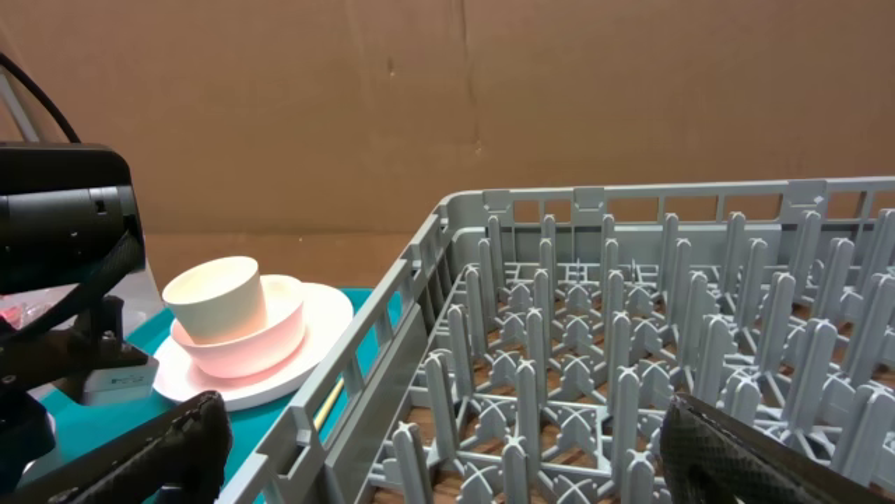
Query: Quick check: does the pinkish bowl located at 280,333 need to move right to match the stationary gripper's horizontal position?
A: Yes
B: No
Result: A
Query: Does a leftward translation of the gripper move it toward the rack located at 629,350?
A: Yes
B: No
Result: B
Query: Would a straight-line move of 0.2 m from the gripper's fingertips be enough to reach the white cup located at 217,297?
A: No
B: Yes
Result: A
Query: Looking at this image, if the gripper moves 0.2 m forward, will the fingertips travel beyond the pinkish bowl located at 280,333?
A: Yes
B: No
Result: B
